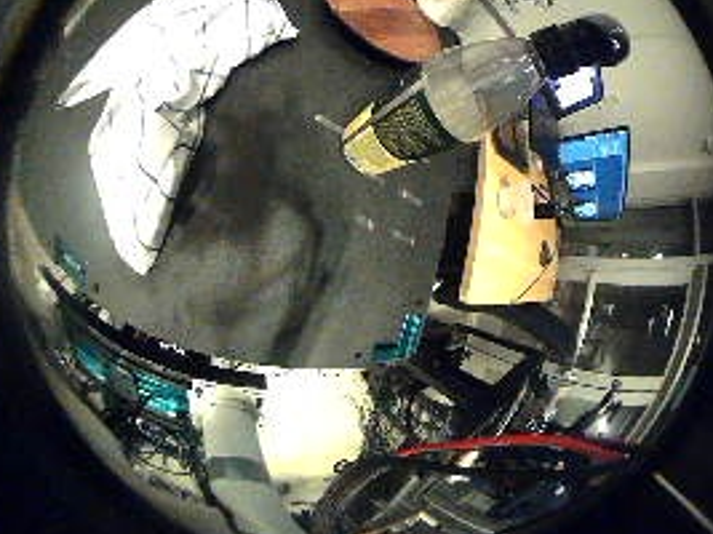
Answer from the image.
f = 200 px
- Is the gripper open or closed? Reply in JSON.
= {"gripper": "not clearly visible"}
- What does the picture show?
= A fisheye view of a dark tabletop with a white checked cloth and a clear bottle with a black top and a yellow and black label, with a wooden desk, screens and cables around it.
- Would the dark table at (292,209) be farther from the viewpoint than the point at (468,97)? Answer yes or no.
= yes
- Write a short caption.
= A bottle and a checked cloth over a dark table in a cluttered room.
